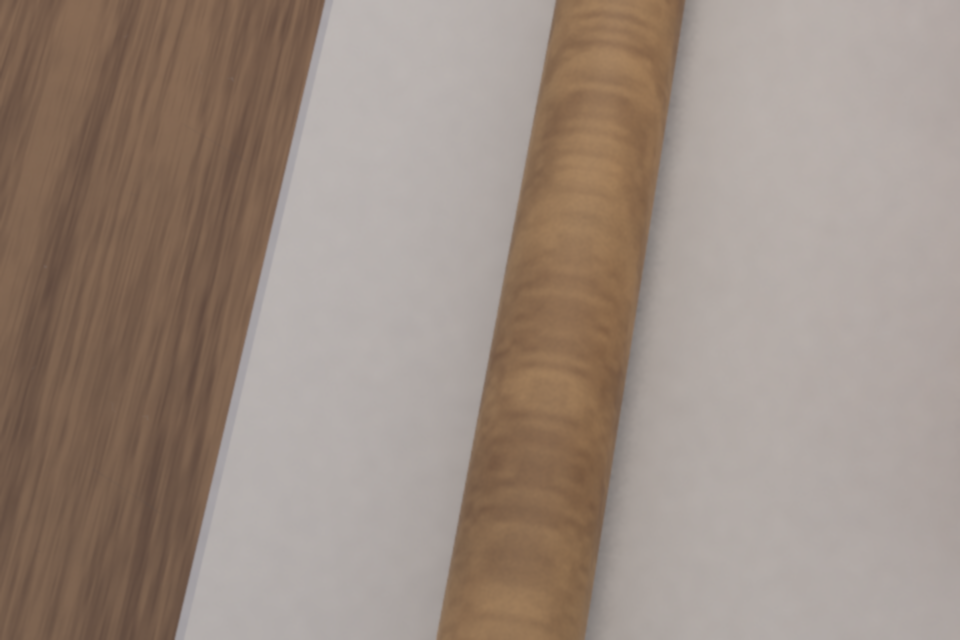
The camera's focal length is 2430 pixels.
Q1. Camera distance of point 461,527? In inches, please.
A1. 16.5

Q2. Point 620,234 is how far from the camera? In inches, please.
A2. 17.3

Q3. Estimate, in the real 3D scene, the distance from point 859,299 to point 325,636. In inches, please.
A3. 4.7

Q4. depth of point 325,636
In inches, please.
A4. 16.9

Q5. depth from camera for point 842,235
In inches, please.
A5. 18.3

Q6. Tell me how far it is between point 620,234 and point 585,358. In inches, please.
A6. 1.0

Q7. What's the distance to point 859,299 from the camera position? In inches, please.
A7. 18.1

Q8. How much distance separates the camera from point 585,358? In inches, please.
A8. 16.8

